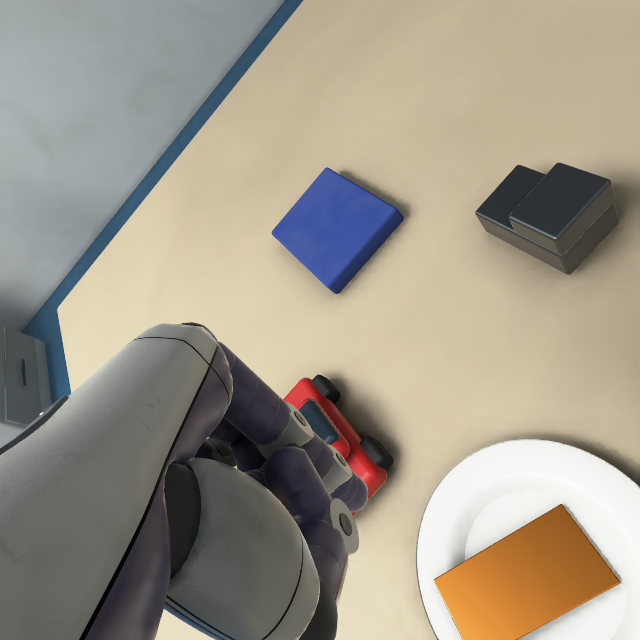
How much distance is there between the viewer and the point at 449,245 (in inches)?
17.91

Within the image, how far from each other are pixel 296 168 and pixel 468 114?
9.86 inches

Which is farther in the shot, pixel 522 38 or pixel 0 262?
pixel 0 262

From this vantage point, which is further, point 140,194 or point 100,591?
point 140,194

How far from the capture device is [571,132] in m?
0.427

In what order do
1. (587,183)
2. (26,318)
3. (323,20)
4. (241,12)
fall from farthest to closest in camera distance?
1. (26,318)
2. (241,12)
3. (323,20)
4. (587,183)

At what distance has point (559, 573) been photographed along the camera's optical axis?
288 millimetres

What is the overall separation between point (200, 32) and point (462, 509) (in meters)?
3.364

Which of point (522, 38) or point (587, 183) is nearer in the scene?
point (587, 183)

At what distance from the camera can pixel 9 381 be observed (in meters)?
2.481

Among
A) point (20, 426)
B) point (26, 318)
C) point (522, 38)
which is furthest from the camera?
point (26, 318)

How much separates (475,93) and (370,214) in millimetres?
181

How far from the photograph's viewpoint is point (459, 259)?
1.447ft

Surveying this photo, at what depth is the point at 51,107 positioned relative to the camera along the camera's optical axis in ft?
9.150

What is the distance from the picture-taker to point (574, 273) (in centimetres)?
37.1

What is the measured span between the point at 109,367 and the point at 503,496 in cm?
30.1

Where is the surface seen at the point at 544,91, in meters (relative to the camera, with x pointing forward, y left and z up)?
(0.466, -0.221, 0.225)

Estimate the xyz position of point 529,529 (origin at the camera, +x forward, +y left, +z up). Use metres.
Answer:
(0.307, -0.136, -0.136)

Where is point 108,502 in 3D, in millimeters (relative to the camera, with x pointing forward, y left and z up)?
(76, 34, -29)

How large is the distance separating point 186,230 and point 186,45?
107.94 inches

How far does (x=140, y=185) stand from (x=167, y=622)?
10.494 feet

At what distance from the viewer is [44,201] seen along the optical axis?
3.029m

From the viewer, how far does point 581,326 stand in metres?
0.351
